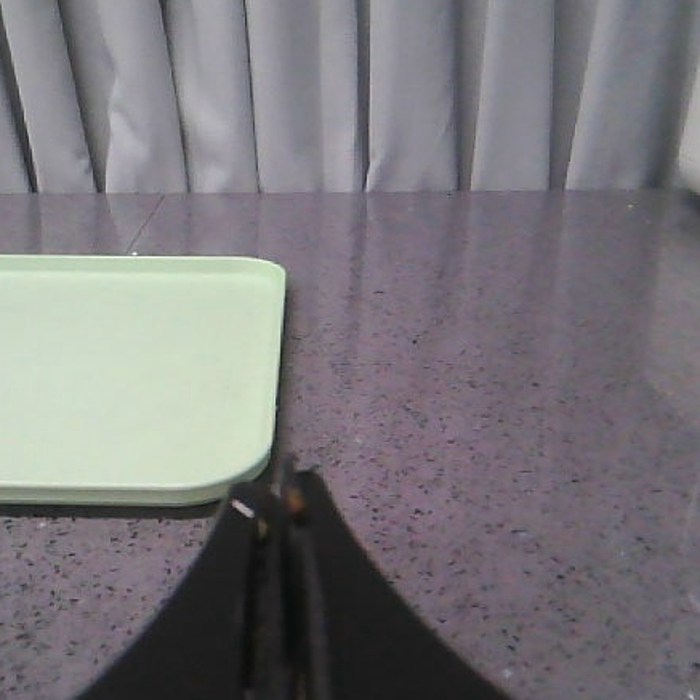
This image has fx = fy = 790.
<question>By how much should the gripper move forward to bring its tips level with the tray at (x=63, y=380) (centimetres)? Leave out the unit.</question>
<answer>24.5</answer>
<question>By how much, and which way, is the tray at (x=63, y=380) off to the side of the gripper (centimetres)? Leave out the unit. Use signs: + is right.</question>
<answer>-10.0</answer>
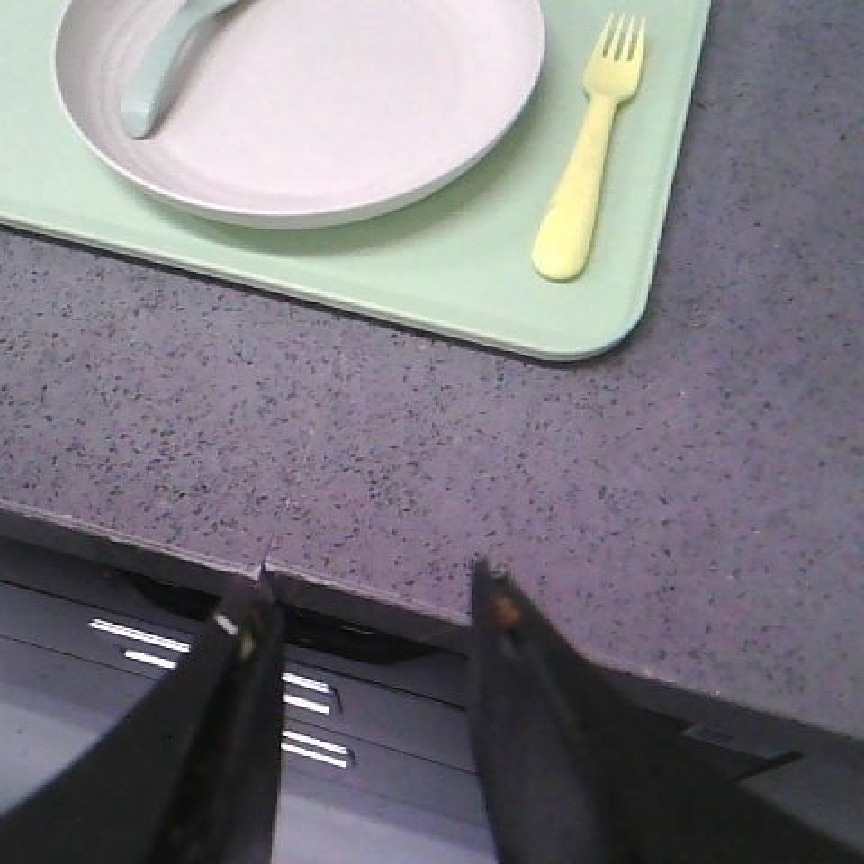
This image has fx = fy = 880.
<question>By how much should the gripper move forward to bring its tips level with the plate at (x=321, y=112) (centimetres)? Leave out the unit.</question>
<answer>34.5</answer>
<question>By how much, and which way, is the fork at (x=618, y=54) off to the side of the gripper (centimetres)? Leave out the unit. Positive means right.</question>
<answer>12.3</answer>
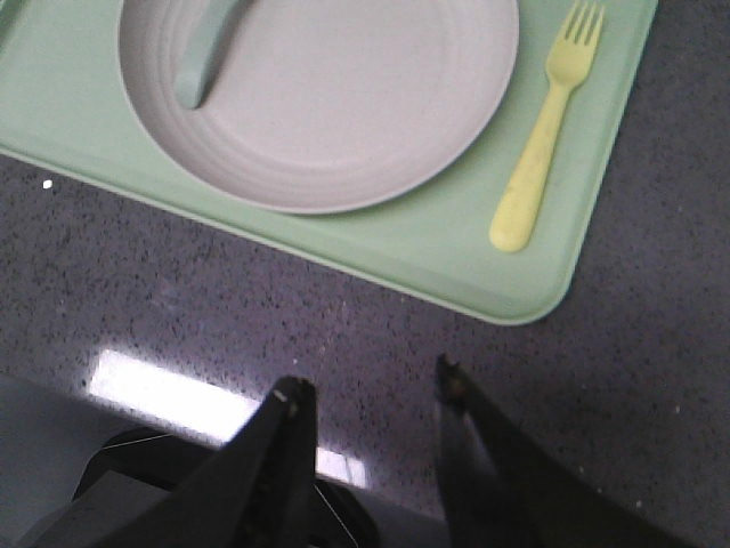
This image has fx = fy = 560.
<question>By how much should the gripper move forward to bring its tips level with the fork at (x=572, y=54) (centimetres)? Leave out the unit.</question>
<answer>25.9</answer>
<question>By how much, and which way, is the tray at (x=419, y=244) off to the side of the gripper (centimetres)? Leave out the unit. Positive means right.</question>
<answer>2.8</answer>
